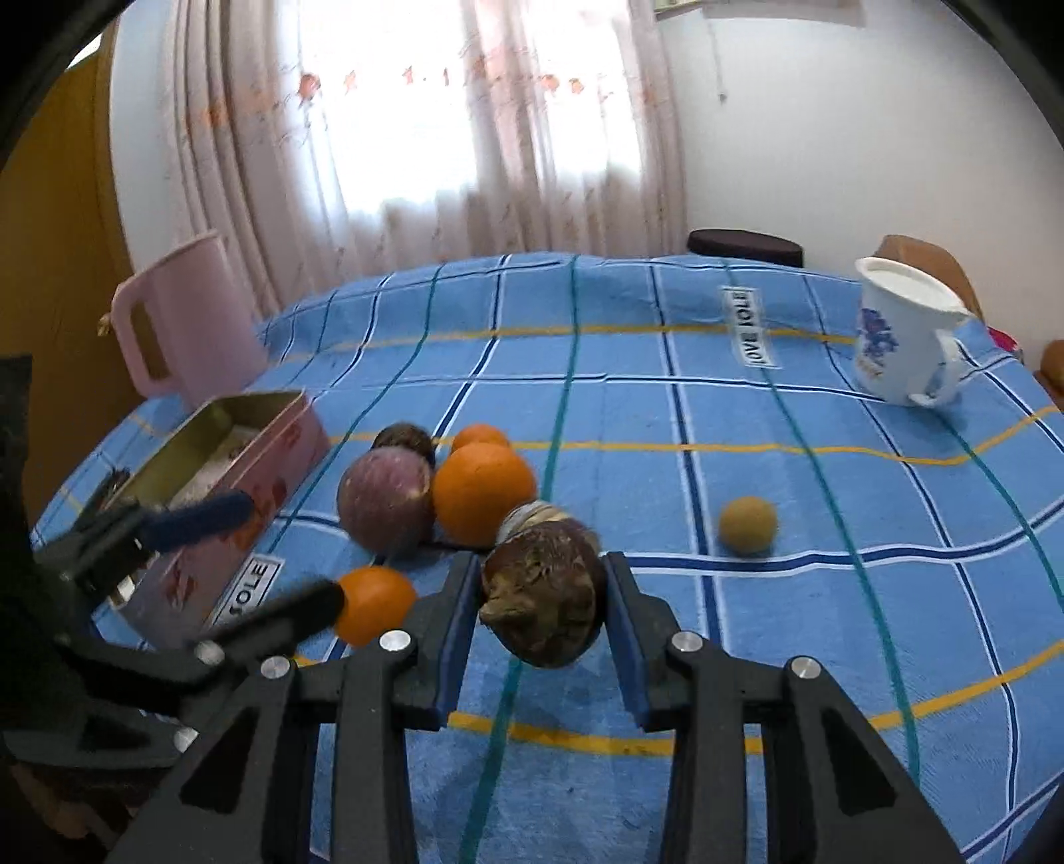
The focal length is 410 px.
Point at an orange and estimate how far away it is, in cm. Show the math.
Position in the image: (482, 481)
Edge pixels: (444, 530), (514, 451)
Apparent size = sqrt((514 - 444)^2 + (530 - 451)^2) = 106 px
True size: about 4.6 cm
Depth = focal length * true size / apparent size = 410 * 4.6 / 106 = 17.8 cm
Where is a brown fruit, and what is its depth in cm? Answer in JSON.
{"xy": [386, 490], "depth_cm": 16.6}
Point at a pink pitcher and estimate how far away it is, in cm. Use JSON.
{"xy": [212, 349], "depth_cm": 37.1}
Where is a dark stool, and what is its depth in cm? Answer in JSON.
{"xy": [707, 241], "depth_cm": 162.2}
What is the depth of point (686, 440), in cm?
22.4
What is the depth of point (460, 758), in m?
0.110
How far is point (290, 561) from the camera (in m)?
0.188
